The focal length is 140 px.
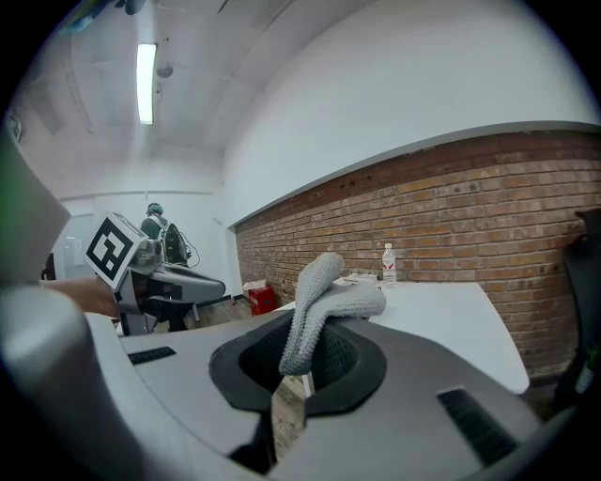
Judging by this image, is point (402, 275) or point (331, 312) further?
point (402, 275)

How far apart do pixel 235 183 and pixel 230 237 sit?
3.585ft

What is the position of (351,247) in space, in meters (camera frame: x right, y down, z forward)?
(0.331, 0.053, 0.903)

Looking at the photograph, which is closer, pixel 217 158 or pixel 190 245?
pixel 190 245

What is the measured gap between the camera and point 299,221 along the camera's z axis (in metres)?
1.263

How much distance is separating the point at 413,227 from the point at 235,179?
7.937 feet

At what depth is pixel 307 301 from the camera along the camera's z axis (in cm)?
9.2

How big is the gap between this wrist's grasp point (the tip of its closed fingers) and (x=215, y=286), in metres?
0.138

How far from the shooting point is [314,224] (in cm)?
113.4

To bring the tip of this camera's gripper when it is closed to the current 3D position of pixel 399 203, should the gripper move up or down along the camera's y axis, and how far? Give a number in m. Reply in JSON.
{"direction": "up", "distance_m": 0.249}

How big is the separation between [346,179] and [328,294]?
37.46 inches

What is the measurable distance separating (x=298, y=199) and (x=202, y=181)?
2.528 m

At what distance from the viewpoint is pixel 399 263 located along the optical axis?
27.09 inches

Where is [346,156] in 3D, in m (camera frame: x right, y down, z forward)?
(0.254, -0.475, 0.724)

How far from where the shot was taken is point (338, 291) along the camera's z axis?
0.096 m

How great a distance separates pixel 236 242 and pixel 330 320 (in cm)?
294.3

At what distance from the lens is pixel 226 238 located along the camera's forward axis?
103.97 inches

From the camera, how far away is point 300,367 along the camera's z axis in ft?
0.247

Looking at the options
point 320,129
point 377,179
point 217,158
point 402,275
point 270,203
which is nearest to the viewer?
point 402,275

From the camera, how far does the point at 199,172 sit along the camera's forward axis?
245.8 centimetres

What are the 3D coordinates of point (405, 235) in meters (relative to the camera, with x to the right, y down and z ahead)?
(0.552, -0.022, 0.658)

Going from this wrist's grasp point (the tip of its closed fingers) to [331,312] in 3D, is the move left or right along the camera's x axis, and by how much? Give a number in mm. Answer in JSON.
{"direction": "right", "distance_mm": 25}

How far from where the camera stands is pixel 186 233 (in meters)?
2.265

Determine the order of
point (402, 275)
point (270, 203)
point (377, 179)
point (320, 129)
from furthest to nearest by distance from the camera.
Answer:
point (270, 203) > point (320, 129) > point (377, 179) > point (402, 275)

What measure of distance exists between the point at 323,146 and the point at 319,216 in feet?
1.660

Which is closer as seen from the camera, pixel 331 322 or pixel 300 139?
pixel 331 322

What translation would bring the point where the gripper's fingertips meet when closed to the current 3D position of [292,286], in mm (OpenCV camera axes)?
(-84, 423, 1300)
